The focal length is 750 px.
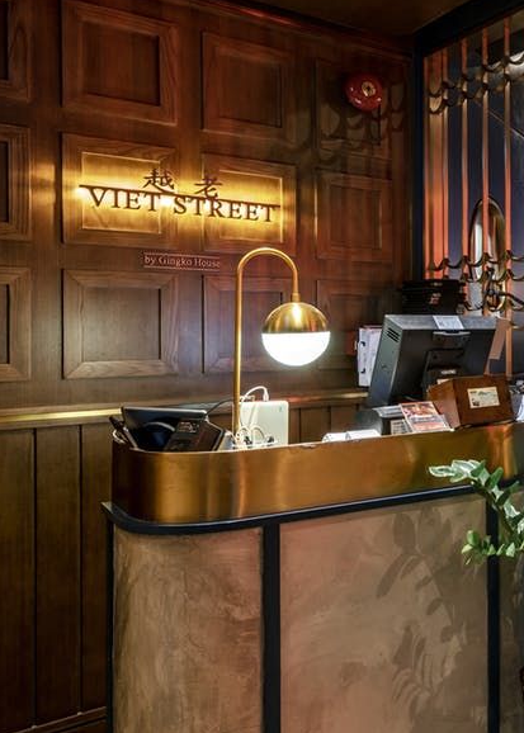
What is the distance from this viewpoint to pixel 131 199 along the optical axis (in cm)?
307

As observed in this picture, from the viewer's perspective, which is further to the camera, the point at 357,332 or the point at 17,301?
the point at 357,332

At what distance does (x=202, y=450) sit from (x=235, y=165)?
181cm

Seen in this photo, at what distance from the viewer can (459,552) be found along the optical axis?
222cm

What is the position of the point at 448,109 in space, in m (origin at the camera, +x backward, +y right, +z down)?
(-4.07, 1.00, -1.38)

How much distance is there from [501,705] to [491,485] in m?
0.77

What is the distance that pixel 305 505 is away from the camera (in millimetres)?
1947

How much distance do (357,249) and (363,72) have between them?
85cm

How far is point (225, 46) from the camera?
3.31 meters

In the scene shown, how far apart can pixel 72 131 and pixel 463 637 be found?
2.29 meters

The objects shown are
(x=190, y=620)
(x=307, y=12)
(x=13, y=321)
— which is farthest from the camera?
(x=307, y=12)

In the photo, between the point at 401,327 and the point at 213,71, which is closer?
the point at 401,327

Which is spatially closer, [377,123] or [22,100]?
[22,100]

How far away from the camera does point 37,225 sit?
113 inches

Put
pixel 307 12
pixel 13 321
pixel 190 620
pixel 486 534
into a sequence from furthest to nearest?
1. pixel 307 12
2. pixel 13 321
3. pixel 486 534
4. pixel 190 620

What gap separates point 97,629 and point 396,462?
4.99 feet

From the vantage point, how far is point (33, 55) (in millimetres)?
2854

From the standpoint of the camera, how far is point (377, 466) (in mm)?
2065

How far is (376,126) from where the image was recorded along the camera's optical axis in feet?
12.4

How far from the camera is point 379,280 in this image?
12.5ft

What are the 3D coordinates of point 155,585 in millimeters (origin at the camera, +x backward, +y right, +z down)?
(-1820, -260, 535)

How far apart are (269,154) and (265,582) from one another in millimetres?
2163

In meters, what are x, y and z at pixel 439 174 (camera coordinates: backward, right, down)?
(-3.92, 0.92, -0.99)
